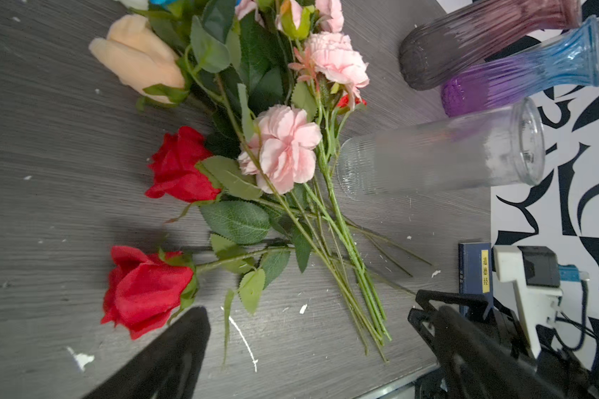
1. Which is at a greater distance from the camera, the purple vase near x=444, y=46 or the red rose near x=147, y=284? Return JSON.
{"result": "purple vase"}
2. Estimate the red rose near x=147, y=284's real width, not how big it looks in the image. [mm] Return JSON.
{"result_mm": 48}
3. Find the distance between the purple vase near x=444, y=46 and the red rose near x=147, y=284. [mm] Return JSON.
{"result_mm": 468}
